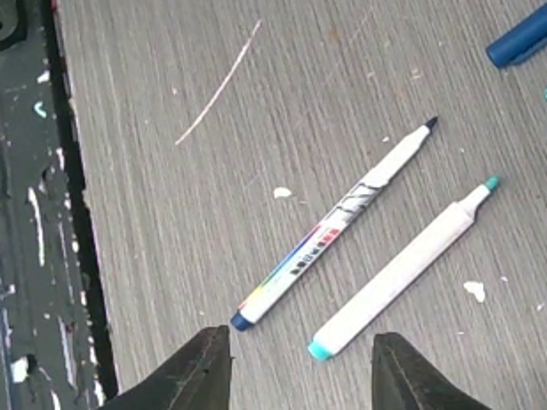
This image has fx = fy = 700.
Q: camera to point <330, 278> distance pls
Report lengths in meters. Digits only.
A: 0.323
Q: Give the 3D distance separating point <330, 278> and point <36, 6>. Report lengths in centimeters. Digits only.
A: 27.3
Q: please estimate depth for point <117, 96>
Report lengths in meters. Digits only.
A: 0.411
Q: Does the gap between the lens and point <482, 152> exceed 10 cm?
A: yes
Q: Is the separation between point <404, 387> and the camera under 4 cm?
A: no
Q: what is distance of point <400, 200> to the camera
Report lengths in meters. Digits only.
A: 0.317
